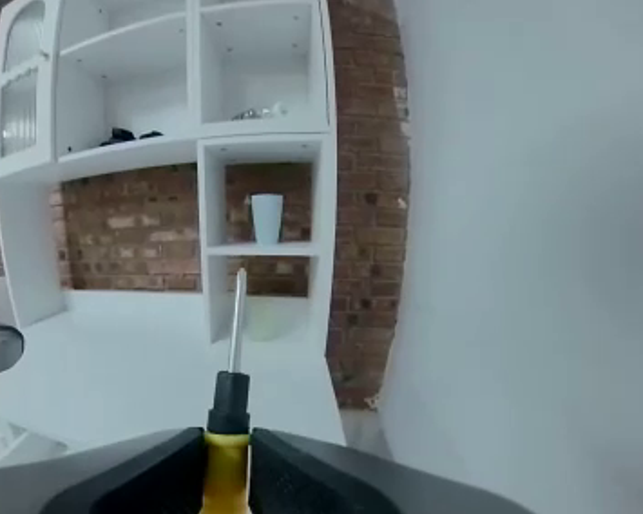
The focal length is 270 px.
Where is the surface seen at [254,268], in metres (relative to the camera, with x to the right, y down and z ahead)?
(-0.230, 0.038, 0.939)

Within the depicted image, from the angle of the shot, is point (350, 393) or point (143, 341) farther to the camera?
point (350, 393)

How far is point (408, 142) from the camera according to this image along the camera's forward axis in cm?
95.8

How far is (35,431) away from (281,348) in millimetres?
581

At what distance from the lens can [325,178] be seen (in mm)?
617

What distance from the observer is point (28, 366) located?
38.7 cm

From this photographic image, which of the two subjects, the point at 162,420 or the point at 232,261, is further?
the point at 232,261

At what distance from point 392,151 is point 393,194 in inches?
5.71

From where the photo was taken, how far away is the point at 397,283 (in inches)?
40.54

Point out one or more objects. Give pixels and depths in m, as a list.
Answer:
- cup (268, 218): 0.690 m

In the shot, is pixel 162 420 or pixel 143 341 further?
pixel 143 341

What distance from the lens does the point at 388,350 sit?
1.08 meters

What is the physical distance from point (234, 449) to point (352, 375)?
1079mm

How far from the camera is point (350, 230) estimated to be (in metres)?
0.97

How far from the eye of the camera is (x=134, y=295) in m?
0.81

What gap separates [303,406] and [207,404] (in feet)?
0.60

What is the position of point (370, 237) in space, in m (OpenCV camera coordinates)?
(0.168, -0.066, 0.988)

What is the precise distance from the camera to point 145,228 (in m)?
0.86
